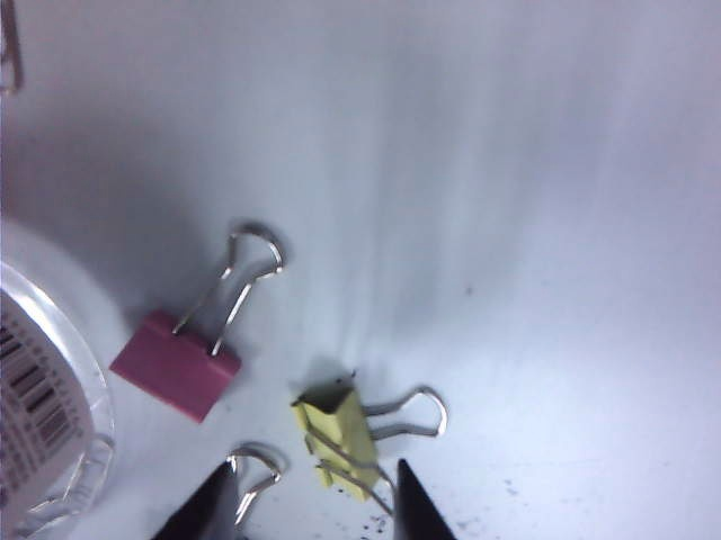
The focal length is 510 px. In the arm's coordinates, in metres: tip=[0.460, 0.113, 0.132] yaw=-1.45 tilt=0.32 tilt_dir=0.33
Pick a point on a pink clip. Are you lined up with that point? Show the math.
Pink clip: pixel (180, 362)
Going straight down, the gripper lands at: (344, 378)
Gap right in the picture ≈ -0.040 m
Gap up in the picture ≈ 0.006 m
Picture right, in the arm's axes = (cos(yaw), sin(yaw)) = (cos(-1.45), sin(-1.45)) = (0.121, -0.993)
Picture up, in the arm's axes = (-sin(yaw), cos(yaw)) = (0.993, 0.121)
Move = gap right × picture right + gap up × picture up = -0.040 × (0.121, -0.993) + 0.006 × (0.993, 0.121) = (0.001, 0.040) m
Target = tip + move = (0.460, 0.113) + (0.001, 0.040) = (0.461, 0.153) m
Length of the move = √(0.001² + 0.040²) = 0.040 m
Lined up (within 0.02 m)? 0.040 ≥ 0.02, so no
